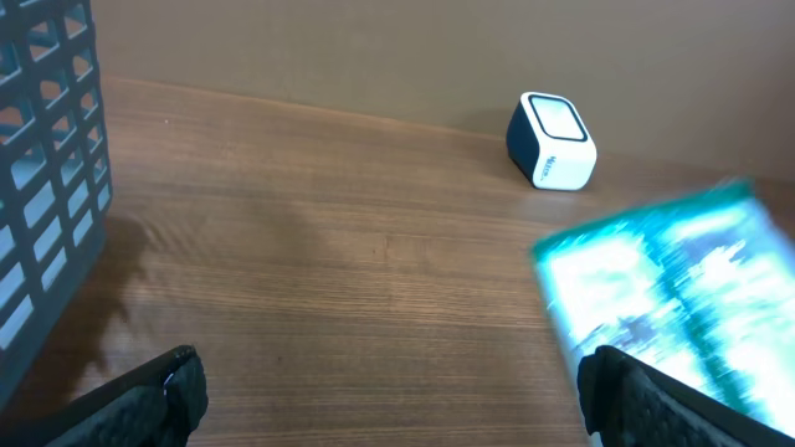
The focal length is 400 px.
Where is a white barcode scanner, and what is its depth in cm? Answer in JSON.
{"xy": [550, 143], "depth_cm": 50.5}
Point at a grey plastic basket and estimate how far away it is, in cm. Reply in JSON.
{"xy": [56, 190], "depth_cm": 23.0}
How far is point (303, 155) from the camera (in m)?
0.477
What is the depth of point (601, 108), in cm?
64.2
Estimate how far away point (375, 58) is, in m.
0.561
